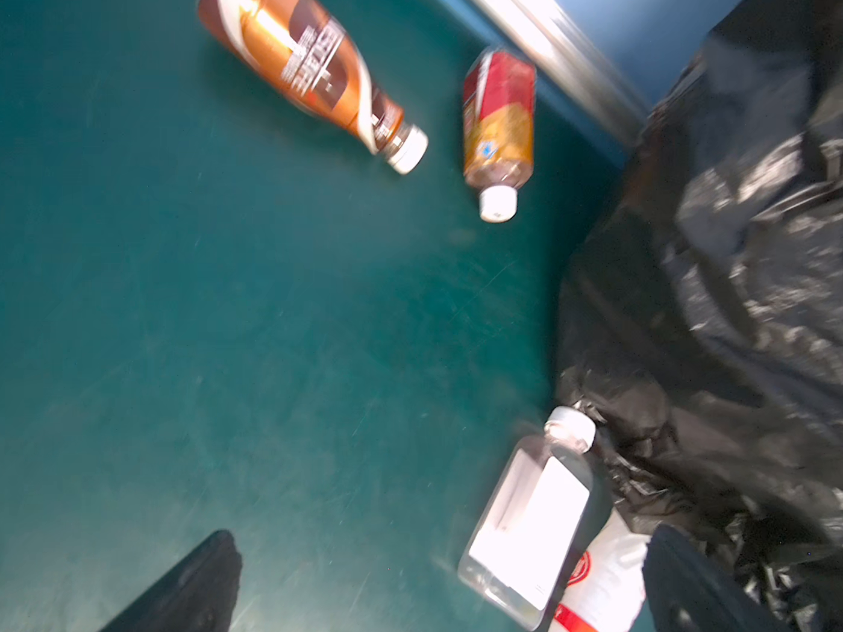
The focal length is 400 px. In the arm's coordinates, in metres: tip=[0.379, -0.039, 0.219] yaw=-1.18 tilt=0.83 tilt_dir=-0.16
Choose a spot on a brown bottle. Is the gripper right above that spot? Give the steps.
Brown bottle: pixel (261, 14)
Going straight down, the gripper lands at: (284, 451)
Offset right in the picture ≈ -0.042 m
Offset up in the picture ≈ 0.243 m
Picture right, in the arm's axes = (cos(yaw), sin(yaw)) = (cos(-1.18), sin(-1.18)) = (0.381, -0.925)
Picture up, in the arm's axes = (-sin(yaw), cos(yaw)) = (0.925, 0.381)
Move = offset right * picture right + offset up * picture up = -0.042 * (0.381, -0.925) + 0.243 * (0.925, 0.381) = (0.209, 0.131) m
New position = tip + move = (0.379, -0.039) + (0.209, 0.131) = (0.588, 0.092) m
Length of the move = sqrt(0.209^2 + 0.131^2) = 0.247 m
Lined up (within 0.02 m)? 0.247 >= 0.02, so no
